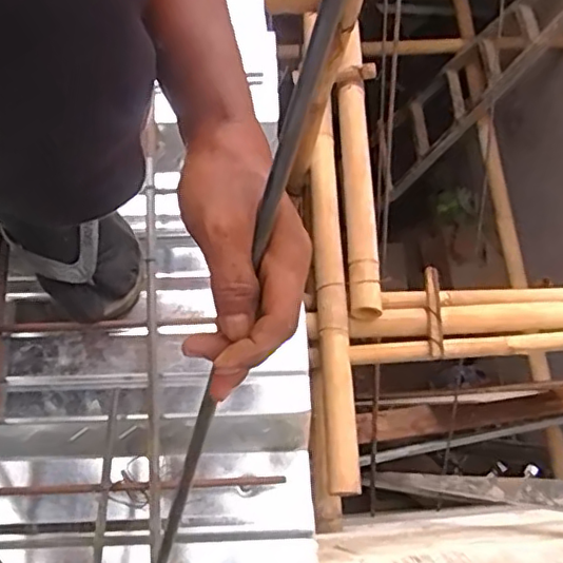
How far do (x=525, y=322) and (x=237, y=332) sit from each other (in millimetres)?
1758

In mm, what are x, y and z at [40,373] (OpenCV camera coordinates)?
(-230, 88, 582)

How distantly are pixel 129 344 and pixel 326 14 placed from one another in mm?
420

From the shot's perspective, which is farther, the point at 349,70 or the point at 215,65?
the point at 349,70

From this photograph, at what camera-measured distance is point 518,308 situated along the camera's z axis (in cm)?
191.2

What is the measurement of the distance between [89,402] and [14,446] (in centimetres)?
9.5

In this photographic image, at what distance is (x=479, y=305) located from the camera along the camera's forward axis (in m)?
1.902

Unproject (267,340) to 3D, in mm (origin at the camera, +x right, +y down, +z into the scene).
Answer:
(-7, 29, 306)

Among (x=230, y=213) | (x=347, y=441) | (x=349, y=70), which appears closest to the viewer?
(x=230, y=213)

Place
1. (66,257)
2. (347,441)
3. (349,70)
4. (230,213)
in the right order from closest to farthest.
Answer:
(230,213) → (66,257) → (347,441) → (349,70)

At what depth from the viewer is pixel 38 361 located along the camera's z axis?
0.585 metres

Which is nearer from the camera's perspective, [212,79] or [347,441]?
[212,79]

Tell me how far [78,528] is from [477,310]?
1.539 m

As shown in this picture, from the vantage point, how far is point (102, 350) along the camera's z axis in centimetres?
59.2

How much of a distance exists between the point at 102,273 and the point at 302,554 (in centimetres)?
33.4

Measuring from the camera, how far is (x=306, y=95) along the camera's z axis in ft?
0.888

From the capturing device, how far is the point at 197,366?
0.593 meters

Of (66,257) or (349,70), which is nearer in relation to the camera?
(66,257)

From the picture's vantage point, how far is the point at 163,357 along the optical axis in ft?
1.938

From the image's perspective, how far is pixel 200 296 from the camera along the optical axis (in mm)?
737

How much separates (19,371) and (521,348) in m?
1.533

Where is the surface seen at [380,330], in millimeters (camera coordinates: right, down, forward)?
(279, 141, 1805)

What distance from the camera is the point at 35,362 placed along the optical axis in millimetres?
585
